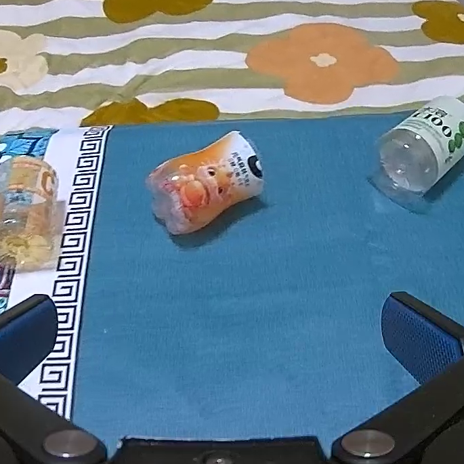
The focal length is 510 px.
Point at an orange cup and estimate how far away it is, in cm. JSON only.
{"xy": [206, 182], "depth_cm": 38.4}
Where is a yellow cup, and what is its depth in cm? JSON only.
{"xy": [24, 211], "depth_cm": 36.3}
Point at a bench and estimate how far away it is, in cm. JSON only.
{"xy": [230, 364], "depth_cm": 32.9}
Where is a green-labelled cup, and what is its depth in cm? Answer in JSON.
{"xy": [430, 154], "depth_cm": 39.7}
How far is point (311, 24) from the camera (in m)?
1.027
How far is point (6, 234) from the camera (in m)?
0.356
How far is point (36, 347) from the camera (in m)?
0.125
